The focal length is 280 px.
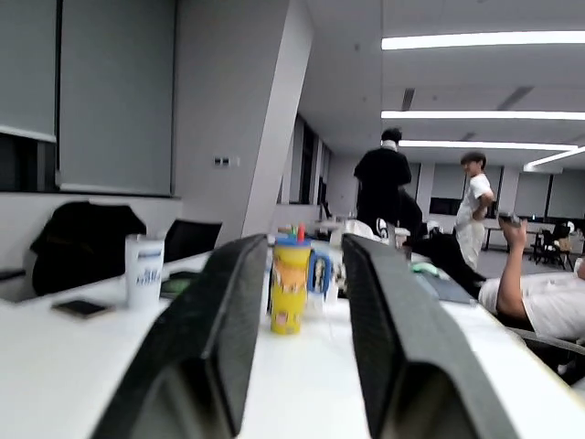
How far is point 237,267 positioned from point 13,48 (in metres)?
2.216

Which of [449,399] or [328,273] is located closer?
[449,399]

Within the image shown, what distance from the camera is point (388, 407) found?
5.8 cm

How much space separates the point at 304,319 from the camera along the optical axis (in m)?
0.696

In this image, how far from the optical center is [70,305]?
645mm

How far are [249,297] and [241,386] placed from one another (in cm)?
2.2

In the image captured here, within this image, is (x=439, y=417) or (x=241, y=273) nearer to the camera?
(x=439, y=417)

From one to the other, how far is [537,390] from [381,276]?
0.614 metres

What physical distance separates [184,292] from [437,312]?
0.191ft

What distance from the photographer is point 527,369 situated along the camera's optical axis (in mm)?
538

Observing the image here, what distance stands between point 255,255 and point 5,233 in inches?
78.91

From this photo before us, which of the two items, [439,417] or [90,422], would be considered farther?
[90,422]

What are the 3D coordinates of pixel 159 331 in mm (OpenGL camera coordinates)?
(-30, -21, -59)

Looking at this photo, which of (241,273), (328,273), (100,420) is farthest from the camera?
(328,273)

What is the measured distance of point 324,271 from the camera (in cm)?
63.1

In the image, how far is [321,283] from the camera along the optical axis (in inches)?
25.73

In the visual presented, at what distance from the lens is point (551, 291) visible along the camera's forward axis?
45.68 inches

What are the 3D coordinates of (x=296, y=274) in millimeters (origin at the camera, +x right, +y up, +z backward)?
(-3, -92, -591)

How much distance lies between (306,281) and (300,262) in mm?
53

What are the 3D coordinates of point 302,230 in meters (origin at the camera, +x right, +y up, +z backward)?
(0.009, 0.003, -0.605)

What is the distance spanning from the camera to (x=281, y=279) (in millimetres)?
593

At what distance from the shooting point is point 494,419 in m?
0.045

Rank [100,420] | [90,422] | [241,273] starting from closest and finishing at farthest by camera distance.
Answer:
[100,420] → [241,273] → [90,422]
